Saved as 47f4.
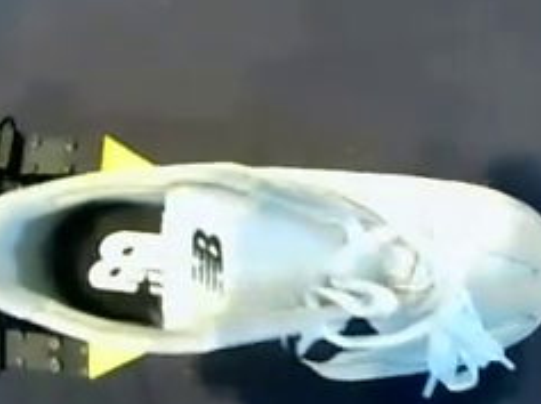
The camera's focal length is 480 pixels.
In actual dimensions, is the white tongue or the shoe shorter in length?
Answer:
The white tongue
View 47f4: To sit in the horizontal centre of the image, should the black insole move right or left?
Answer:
Right
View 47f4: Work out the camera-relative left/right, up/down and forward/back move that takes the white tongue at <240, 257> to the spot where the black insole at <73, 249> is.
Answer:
Left 93mm, up 5mm and forward 50mm
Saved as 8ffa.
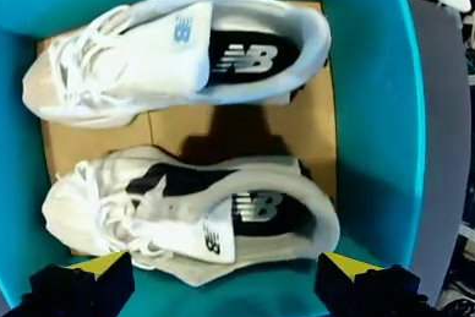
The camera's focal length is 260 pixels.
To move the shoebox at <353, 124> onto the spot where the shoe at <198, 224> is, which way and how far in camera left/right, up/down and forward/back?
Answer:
Left 153mm, down 85mm and back 62mm
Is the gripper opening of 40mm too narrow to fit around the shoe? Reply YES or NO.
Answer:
YES
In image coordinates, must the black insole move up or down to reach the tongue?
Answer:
Up
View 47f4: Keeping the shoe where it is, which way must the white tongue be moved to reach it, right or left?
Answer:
Right
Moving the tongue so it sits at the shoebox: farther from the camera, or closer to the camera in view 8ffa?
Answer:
Farther
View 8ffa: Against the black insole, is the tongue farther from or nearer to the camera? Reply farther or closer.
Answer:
Closer
